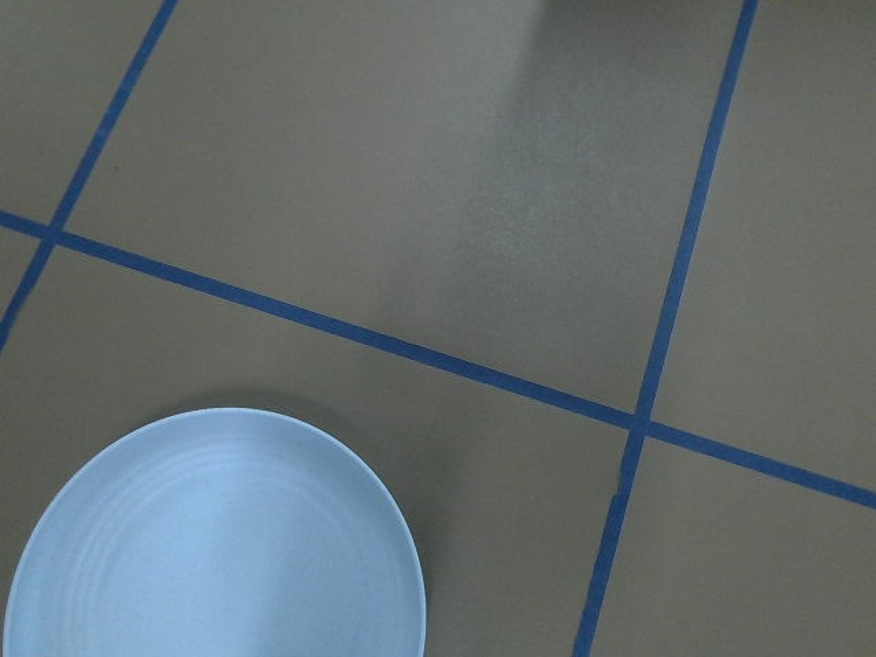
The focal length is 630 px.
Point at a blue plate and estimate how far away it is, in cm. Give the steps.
Location: (207, 548)
Endpoints: (33, 532), (408, 532)
Apparent span = 408 - 33 = 375 px
Real span: about 20.8 cm
Distance = focal length * real span / apparent span = 630 * 20.8 / 375 = 34.9 cm
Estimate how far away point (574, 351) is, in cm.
40.7
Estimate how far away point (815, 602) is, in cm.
37.7
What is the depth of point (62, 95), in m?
0.440
